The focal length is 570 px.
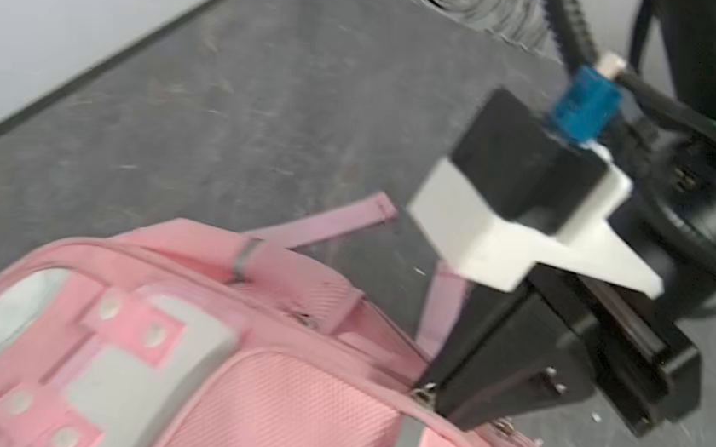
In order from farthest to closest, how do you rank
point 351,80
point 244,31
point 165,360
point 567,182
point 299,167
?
point 244,31 > point 351,80 > point 299,167 > point 165,360 > point 567,182

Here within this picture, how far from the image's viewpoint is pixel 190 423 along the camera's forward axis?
0.236 meters

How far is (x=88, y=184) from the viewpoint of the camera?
1.637 feet

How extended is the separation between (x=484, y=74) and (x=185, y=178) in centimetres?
34.6

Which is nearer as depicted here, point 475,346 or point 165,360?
point 475,346

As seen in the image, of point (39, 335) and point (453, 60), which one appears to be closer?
point (39, 335)

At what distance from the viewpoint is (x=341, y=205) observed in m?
0.508

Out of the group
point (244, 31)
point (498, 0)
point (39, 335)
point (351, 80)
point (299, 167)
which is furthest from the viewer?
point (498, 0)

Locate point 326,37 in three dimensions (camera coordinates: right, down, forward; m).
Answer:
(-0.036, -0.201, 0.665)

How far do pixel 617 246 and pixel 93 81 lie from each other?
574 millimetres

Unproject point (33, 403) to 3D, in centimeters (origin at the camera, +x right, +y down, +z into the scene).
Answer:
(-15.5, 8.1, 27.3)

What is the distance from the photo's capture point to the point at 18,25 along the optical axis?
54.6 centimetres

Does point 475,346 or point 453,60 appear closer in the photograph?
point 475,346

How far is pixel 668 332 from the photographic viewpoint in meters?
0.193

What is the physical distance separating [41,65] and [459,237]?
56.7cm

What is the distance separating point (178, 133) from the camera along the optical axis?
1.798ft

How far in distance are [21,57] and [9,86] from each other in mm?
29

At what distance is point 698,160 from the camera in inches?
8.34

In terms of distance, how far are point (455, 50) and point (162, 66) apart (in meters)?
0.328

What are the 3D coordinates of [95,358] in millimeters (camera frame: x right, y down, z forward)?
(-131, 63, 285)

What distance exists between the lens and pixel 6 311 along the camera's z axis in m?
0.324

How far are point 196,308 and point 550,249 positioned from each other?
19.5cm

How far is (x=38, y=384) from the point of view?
283 mm
